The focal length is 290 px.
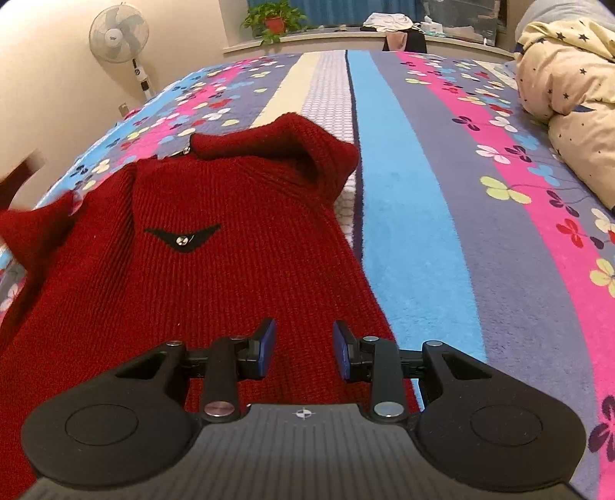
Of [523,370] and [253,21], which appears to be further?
[253,21]

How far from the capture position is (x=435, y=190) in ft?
1.065

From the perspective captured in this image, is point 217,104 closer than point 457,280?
No

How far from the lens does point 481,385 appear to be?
59mm

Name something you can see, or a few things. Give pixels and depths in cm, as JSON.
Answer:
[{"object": "striped floral blanket", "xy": [441, 215], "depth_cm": 29.2}, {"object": "red knit sweater", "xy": [215, 246], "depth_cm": 25.3}, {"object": "metal stud", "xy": [181, 240], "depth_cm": 25.9}]

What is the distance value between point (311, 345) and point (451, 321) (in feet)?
0.379

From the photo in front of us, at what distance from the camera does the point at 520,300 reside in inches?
8.21

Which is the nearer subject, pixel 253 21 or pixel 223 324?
pixel 223 324

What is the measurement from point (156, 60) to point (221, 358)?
219.8 centimetres

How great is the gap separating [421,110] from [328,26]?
1.980m

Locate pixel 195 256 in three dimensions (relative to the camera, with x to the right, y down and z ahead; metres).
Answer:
(-0.098, -0.001, 0.247)

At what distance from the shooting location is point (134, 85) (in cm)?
152.6

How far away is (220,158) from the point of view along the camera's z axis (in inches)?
12.35

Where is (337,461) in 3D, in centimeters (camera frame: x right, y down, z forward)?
(0.6, 3.7, 4.3)

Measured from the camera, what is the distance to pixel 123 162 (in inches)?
20.62

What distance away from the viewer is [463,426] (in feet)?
0.153

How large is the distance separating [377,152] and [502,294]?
269 millimetres

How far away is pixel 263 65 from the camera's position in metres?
0.974
